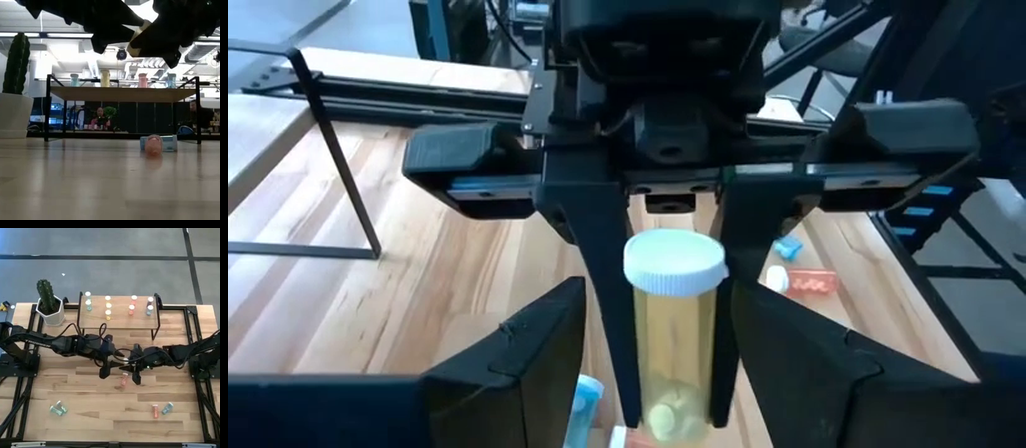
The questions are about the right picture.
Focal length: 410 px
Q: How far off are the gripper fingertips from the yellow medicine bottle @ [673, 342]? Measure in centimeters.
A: 1.3 centimeters
